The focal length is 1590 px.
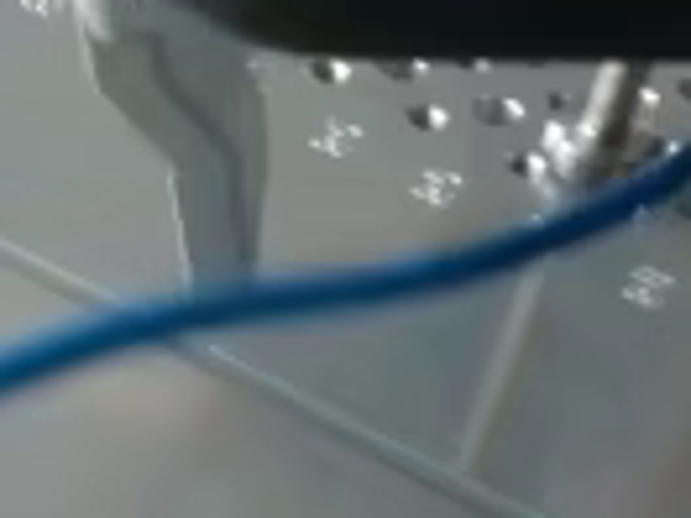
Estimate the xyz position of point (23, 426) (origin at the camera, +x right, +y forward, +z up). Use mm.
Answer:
(-45, 226, -23)

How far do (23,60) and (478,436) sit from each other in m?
0.104

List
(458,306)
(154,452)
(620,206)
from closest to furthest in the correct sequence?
(154,452)
(458,306)
(620,206)

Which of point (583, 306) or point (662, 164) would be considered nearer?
point (583, 306)

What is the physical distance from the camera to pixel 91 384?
23.3 cm

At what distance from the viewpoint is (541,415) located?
0.794 feet

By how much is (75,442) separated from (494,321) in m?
0.069

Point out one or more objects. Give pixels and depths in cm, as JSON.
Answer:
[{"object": "thin upright post", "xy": [609, 107], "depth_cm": 27.1}]

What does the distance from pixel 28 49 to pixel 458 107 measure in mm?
76

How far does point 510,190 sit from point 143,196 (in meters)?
0.063

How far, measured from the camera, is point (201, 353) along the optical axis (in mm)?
240

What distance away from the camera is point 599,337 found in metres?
0.255

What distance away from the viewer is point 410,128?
0.281 meters

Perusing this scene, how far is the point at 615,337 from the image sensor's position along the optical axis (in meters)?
0.255

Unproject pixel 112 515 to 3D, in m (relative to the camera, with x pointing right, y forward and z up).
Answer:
(-0.031, 0.219, -0.035)

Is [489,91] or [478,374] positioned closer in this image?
[478,374]

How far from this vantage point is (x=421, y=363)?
0.245 m

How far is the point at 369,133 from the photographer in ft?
0.914
